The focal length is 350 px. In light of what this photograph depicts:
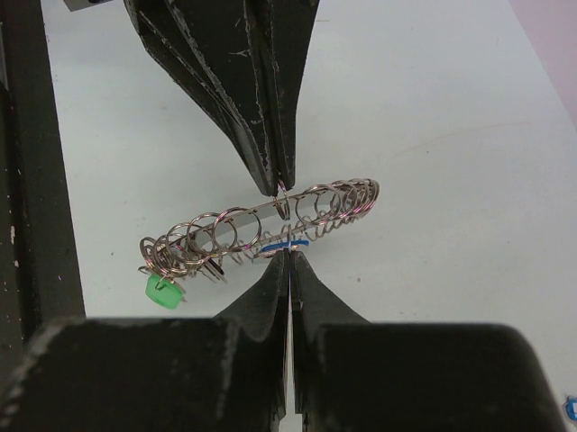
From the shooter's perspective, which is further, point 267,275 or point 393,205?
point 393,205

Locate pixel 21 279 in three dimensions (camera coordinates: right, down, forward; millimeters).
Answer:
(-218, 49, 280)

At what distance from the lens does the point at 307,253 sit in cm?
35.6

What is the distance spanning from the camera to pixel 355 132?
1.381 feet

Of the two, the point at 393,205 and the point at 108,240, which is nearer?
the point at 108,240

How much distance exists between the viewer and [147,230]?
318 millimetres

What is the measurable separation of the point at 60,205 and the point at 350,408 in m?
0.350

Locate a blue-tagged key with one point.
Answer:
(285, 242)

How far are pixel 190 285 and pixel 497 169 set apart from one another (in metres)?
0.418

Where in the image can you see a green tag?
(162, 292)

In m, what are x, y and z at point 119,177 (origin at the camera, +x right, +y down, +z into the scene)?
(-0.161, -0.038, 0.325)

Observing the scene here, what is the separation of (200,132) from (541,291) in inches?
17.42

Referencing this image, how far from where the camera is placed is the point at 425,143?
448 millimetres

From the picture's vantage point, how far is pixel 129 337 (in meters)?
0.033

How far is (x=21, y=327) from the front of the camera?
268 mm

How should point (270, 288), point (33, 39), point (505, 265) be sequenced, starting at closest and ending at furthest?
point (270, 288) → point (33, 39) → point (505, 265)

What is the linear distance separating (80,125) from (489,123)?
1.669ft

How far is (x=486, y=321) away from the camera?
15.44 inches

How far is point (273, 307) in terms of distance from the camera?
0.086 metres
